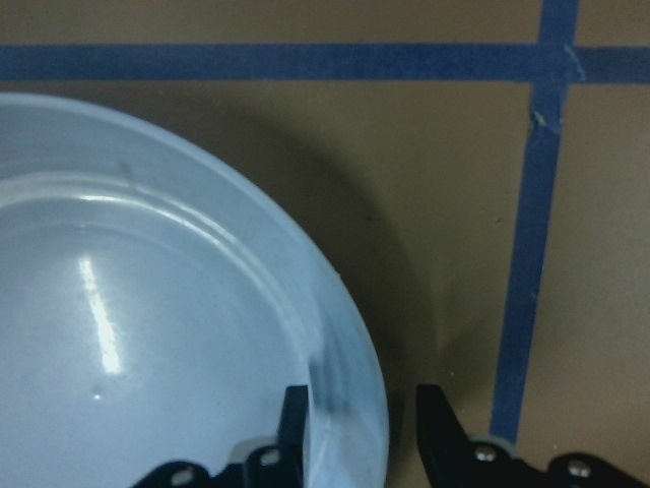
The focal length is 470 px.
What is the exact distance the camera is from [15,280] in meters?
0.153

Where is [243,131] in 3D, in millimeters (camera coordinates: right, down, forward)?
(-25, -34, 141)

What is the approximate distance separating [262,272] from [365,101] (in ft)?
0.198

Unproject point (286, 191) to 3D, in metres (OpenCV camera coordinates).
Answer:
(-0.012, -0.016, 0.145)

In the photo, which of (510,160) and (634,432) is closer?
(510,160)

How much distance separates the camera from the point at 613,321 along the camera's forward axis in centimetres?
15.2

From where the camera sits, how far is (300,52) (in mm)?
134

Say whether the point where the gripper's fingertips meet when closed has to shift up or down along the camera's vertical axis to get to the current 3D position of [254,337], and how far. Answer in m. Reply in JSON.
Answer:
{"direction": "up", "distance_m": 0.027}

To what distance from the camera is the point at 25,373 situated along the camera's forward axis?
163mm

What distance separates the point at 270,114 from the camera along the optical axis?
139 millimetres

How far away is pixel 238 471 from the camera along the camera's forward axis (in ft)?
0.377

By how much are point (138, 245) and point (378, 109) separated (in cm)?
8.5

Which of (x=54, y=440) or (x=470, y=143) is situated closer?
(x=470, y=143)

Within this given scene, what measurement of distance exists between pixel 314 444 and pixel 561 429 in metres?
0.086

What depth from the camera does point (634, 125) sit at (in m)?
0.135

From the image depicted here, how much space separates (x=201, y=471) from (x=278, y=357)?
5.3 centimetres

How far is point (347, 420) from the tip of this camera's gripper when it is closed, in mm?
6

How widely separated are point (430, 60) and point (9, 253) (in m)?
0.143

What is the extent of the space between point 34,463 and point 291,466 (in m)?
0.123

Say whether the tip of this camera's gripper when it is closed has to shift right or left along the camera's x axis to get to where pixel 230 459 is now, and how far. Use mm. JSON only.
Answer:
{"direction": "left", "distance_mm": 45}

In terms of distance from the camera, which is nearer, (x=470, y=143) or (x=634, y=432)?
(x=470, y=143)

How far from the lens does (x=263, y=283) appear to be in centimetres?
14.9

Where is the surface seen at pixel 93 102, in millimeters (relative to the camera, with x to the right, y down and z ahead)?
(-70, -42, 141)

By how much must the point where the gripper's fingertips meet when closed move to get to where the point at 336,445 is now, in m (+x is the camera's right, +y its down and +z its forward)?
(-0.008, 0.011, 0.001)

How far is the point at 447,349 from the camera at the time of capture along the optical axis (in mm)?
157
